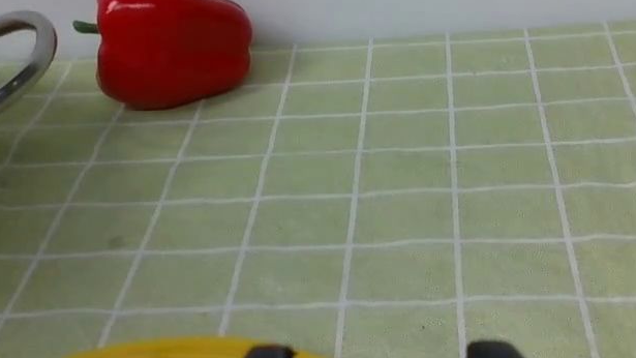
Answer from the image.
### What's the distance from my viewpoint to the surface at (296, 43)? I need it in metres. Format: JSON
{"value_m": 0.561}

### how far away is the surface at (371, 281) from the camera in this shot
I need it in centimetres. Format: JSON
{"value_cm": 35.4}

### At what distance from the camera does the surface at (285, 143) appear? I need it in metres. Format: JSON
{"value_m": 0.456}

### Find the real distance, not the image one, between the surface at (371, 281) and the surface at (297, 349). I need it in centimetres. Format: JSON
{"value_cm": 4.4}

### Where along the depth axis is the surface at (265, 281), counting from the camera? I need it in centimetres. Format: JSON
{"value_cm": 36.2}

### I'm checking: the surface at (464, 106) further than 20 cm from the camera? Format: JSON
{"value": true}

